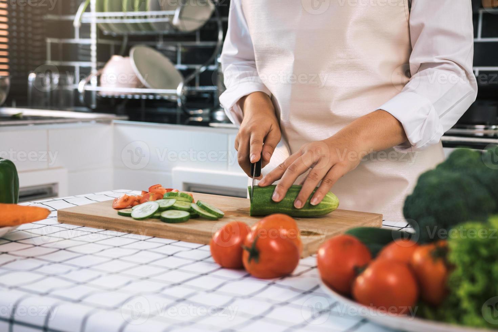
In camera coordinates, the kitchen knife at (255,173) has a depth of 137.0 centimeters.
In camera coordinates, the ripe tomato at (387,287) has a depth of 87.6 centimeters.
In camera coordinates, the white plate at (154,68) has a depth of 259.8 centimeters.
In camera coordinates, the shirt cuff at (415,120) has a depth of 134.2 centimeters.
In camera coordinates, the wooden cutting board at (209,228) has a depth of 120.9 centimeters.
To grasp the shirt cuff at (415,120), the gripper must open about 9.9 centimeters.
